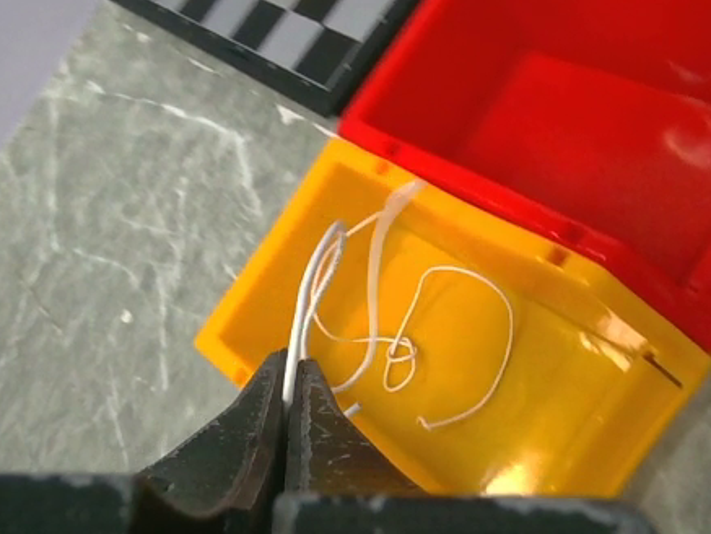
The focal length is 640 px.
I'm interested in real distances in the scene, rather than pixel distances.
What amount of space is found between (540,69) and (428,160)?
0.12 metres

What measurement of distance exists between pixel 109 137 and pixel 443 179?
0.35 meters

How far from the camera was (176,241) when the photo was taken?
1.436ft

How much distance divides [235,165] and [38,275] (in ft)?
0.64

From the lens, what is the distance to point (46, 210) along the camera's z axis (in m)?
0.52

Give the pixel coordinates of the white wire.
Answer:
(365,290)

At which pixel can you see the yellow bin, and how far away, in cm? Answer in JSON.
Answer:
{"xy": [570, 388], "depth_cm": 29.2}

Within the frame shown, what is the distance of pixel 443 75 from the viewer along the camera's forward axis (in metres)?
0.33

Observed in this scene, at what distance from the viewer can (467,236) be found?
0.27 meters

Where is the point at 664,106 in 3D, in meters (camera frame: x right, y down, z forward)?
(0.149, -0.077, 0.318)

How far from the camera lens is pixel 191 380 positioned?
391 millimetres

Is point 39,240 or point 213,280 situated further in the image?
point 39,240

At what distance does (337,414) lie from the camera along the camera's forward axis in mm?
105

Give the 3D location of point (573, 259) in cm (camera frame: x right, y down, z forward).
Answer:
(7.8, -0.2, 23.4)

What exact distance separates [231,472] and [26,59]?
0.60 meters

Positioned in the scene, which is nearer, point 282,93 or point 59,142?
point 282,93

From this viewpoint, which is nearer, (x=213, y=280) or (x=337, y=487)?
(x=337, y=487)

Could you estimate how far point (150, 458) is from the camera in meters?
0.39

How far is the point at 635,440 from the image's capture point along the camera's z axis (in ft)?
0.80
